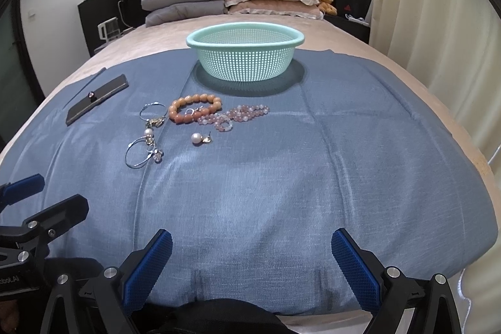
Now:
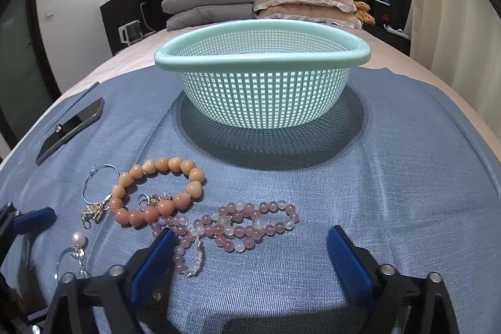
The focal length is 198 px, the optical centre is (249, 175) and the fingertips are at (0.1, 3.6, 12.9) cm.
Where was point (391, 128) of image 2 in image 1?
[321, 80]
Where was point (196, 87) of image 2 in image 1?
[209, 60]
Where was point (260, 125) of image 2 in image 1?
[245, 79]
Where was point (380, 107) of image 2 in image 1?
[316, 71]
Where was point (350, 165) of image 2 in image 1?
[294, 93]
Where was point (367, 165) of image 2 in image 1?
[304, 93]
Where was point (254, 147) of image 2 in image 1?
[244, 89]
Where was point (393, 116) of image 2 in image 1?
[325, 74]
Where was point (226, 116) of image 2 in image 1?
[228, 74]
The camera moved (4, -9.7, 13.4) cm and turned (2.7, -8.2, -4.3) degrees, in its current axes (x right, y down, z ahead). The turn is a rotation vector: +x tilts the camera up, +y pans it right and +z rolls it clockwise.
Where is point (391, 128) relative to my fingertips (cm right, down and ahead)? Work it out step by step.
In image 1: (321, 80)
Lens distortion: too large to triangulate
Estimated depth: about 16.0 cm
Right of the camera: about 14.7 cm
Down from the camera: about -4.8 cm
Offset = (right, down, depth) - fingertips = (14.7, -4.8, 16.0) - (0.1, 3.6, 12.9) = (14.6, -8.4, 3.1) cm
If I closed now, would that point be between the fingertips? no
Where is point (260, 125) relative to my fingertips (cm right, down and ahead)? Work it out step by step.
In image 1: (245, 79)
Lens distortion: too large to triangulate
Estimated depth: about 15.6 cm
Right of the camera = (x - centre x) * depth / focal length = (260 - 249) * 15.6 / 198 = 0.9 cm
Down from the camera = (y - centre y) * depth / focal length = (125 - 175) * 15.6 / 198 = -3.9 cm
Offset = (right, down, depth) - fingertips = (0.9, -3.9, 15.6) - (0.1, 3.6, 12.9) = (0.8, -7.5, 2.7) cm
If I closed now, would that point be between the fingertips? no
